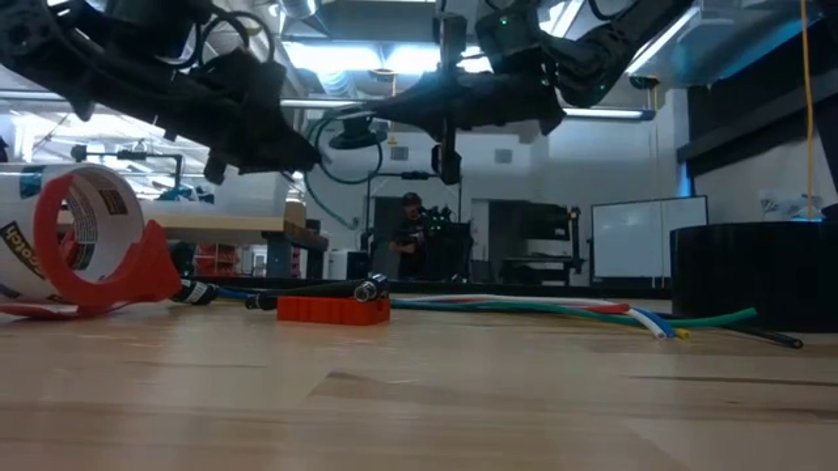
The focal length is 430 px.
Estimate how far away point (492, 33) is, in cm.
50.4
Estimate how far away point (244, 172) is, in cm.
46.2
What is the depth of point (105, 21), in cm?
37.7
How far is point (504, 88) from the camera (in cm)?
46.3
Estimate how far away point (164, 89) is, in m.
0.378
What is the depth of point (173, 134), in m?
0.407
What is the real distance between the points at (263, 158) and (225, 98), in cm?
7.3
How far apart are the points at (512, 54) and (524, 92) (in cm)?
5.1
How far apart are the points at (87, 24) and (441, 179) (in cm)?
36.4
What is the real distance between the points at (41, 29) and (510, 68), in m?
0.448
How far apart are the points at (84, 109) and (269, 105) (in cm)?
15.4
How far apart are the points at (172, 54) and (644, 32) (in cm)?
47.8
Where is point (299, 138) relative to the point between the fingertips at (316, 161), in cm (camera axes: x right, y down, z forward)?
-1.1, -2.0, -2.9
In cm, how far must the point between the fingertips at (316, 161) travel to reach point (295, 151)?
3.8
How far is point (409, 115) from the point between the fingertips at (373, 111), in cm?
3.9
